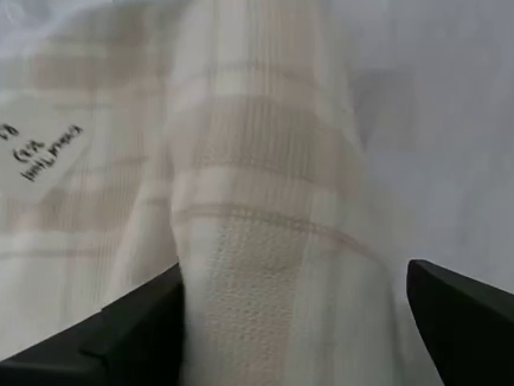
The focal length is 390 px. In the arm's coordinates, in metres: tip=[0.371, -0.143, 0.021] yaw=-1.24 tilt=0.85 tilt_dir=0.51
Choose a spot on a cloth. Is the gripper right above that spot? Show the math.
Cloth: pixel (214, 182)
Where the gripper would land: (302, 284)
Gap right in the picture ≈ -0.017 m
Gap up in the picture ≈ 0.018 m
Picture right, in the arm's axes = (cos(yaw), sin(yaw)) = (cos(-1.24), sin(-1.24)) = (0.325, -0.946)
Picture up, in the arm's axes = (-sin(yaw), cos(yaw)) = (0.946, 0.325)
Move = gap right * picture right + gap up * picture up = -0.017 * (0.325, -0.946) + 0.018 * (0.946, 0.325) = (0.012, 0.022) m
Target = tip + move = (0.371, -0.143) + (0.012, 0.022) = (0.383, -0.121) m
Distance to move = sqrt(0.012^2 + 0.022^2) = 0.025 m
Lined up (within 0.02 m)? 0.025 >= 0.02, so no
